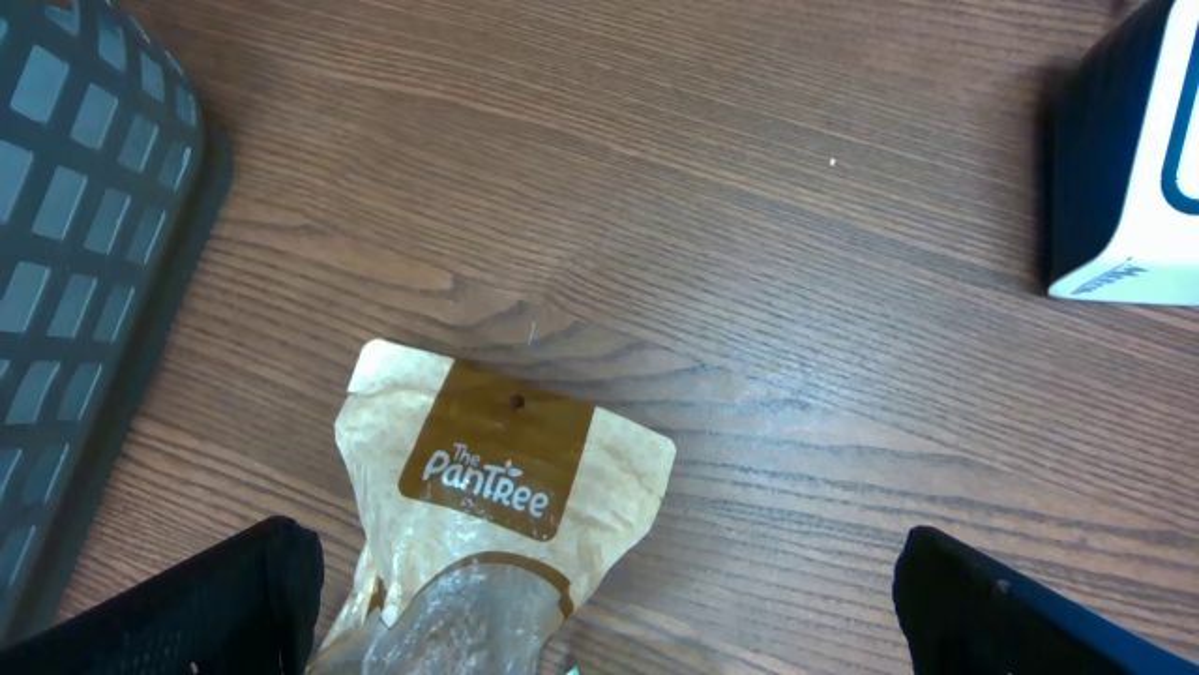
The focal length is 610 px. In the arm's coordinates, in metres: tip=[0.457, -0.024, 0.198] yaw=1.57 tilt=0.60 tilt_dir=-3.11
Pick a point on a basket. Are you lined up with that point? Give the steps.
Basket: at (75, 282)
Spot straight below the gripper: (609, 473)
Error right in the image ≈ -0.208 m
Error up in the image ≈ 0.074 m
Image right, in the arm's axes = (cos(yaw), sin(yaw)) = (cos(1.57), sin(1.57)) = (0.001, 1.000)
Image up, in the arm's axes = (-sin(yaw), cos(yaw)) = (-1.000, 0.001)
Move = error right · image right + error up · image up = -0.208 · (0.001, 1.000) + 0.074 · (-1.000, 0.001) = (-0.074, -0.208) m
New position = tip + move = (0.457, -0.024) + (-0.074, -0.208) = (0.383, -0.232) m
Length of the move = √((-0.074)² + (-0.208)²) = 0.221 m
Lined up (within 0.02 m)? 0.221 ≥ 0.02, so no
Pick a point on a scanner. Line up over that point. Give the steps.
Scanner: at (1134, 167)
Spot straight below the gripper: (609, 473)
Error right in the image ≈ 0.205 m
Error up in the image ≈ 0.121 m
Image right, in the arm's axes = (cos(yaw), sin(yaw)) = (cos(1.57), sin(1.57)) = (0.001, 1.000)
Image up, in the arm's axes = (-sin(yaw), cos(yaw)) = (-1.000, 0.001)
Move = error right · image right + error up · image up = 0.205 · (0.001, 1.000) + 0.121 · (-1.000, 0.001) = (-0.121, 0.205) m
New position = tip + move = (0.457, -0.024) + (-0.121, 0.205) = (0.336, 0.181) m
Length of the move = √((-0.121)² + 0.205²) = 0.238 m
Lined up already (within 0.02 m)? 0.238 ≥ 0.02, so no
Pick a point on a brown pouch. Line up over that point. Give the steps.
Brown pouch: at (497, 492)
Spot straight below the gripper: (609, 473)
Error right in the image ≈ -0.046 m
Error up in the image ≈ -0.007 m
Image right, in the arm's axes = (cos(yaw), sin(yaw)) = (cos(1.57), sin(1.57)) = (0.001, 1.000)
Image up, in the arm's axes = (-sin(yaw), cos(yaw)) = (-1.000, 0.001)
Move = error right · image right + error up · image up = -0.046 · (0.001, 1.000) + (-0.007) · (-1.000, 0.001) = (0.007, -0.046) m
New position = tip + move = (0.457, -0.024) + (0.007, -0.046) = (0.464, -0.070) m
Length of the move = √(0.007² + (-0.046)²) = 0.047 m
Lined up already (within 0.02 m)? 0.047 ≥ 0.02, so no
